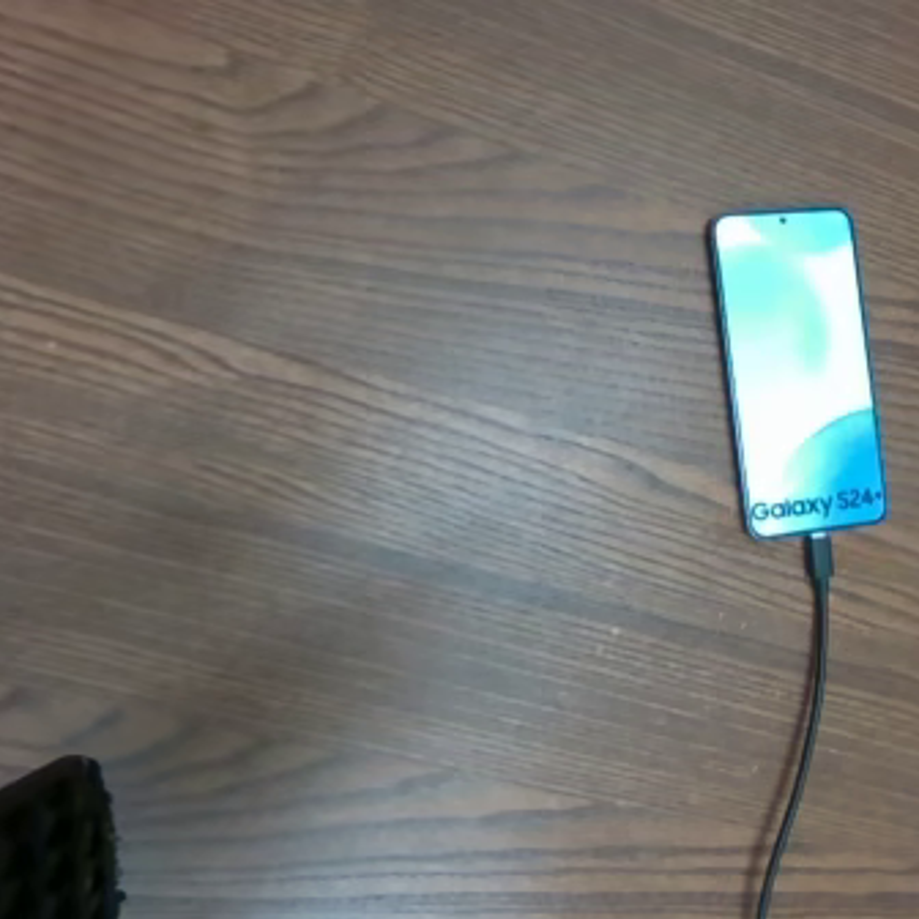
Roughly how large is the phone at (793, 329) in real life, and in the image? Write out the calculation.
Physical span ≈ 15.7 cm
Edge pixels: (778, 210), (819, 533)
Span in pixels = sqrt((819 - 778)^2 + (533 - 210)^2) = 326 px
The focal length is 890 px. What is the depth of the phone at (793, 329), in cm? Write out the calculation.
Depth = focal length * physical span / span in pixels = 890 * 15.7 / 326 = 42.9 cm
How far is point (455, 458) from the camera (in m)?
0.401
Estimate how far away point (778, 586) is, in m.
0.434
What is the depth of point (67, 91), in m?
0.369
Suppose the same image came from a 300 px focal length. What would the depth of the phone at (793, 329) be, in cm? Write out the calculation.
Depth = focal length * physical span / span in pixels = 300 * 15.7 / 326 = 14.4 cm
